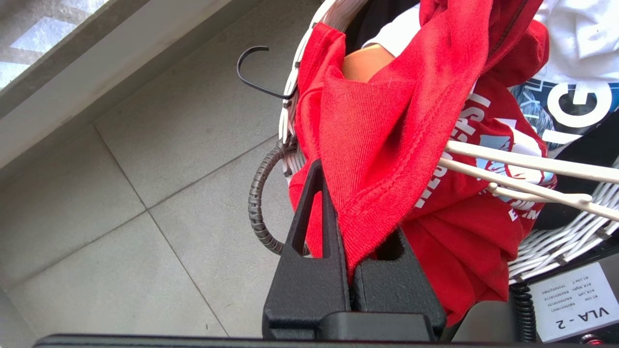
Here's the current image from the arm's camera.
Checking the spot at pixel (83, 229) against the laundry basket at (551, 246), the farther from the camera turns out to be the spot at pixel (83, 229).
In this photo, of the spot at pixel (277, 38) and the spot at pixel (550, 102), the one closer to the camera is the spot at pixel (550, 102).
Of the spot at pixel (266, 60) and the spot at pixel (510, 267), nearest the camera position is the spot at pixel (510, 267).
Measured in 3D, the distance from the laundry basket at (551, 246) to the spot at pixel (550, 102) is 151 millimeters.
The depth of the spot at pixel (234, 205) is 754 millimeters.
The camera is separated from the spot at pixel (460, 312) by 304 millimeters.
